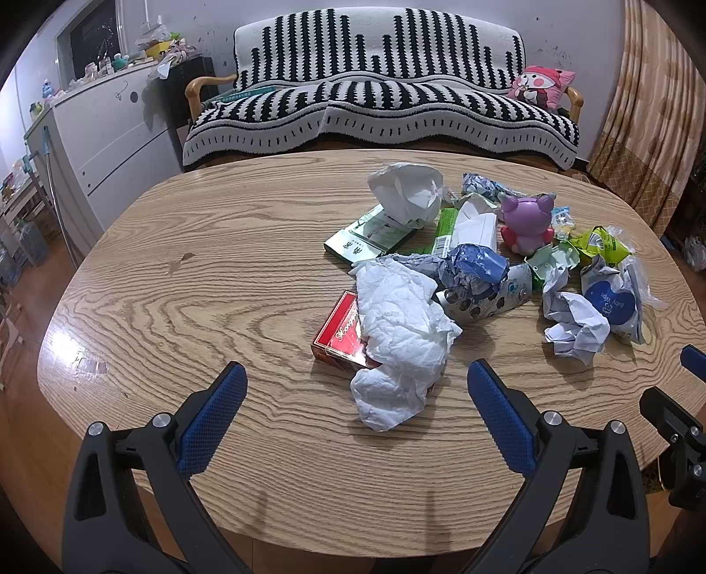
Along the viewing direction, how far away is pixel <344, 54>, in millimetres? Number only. 985
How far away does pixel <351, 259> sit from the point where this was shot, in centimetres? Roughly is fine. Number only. 25
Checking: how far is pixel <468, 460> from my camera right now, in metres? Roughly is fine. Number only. 0.14
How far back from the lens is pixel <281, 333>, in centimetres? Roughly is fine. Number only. 22
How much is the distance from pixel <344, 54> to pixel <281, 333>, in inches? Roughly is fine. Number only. 56
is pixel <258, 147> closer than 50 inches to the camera Yes.
